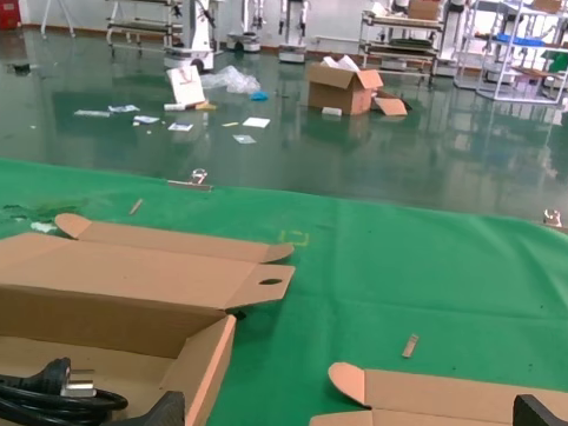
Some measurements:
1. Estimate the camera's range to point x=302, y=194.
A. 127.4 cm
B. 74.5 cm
B
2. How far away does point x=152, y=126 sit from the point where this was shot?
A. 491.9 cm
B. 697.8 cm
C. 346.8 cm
C
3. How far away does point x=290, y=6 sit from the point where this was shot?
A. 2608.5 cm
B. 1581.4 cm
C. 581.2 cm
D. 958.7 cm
C
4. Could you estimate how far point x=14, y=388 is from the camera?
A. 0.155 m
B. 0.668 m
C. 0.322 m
C
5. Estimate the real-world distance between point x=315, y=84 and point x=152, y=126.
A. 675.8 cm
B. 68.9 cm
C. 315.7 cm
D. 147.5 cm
D
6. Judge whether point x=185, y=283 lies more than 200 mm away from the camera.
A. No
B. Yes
B
